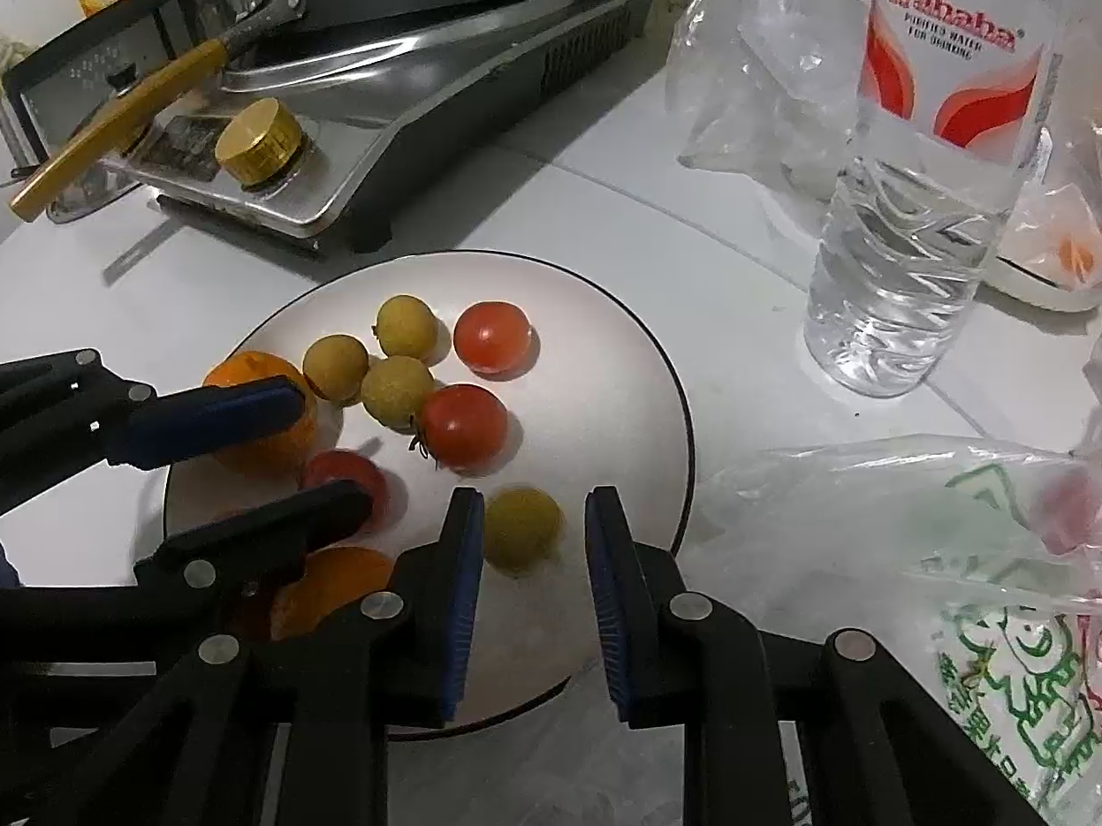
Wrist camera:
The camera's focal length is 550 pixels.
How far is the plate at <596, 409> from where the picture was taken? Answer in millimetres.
Approximately 180 millimetres
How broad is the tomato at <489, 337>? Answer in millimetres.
Approximately 28 millimetres
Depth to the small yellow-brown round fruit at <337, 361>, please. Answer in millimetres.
Approximately 189 millimetres
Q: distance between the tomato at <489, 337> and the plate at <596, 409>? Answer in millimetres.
Approximately 45 millimetres
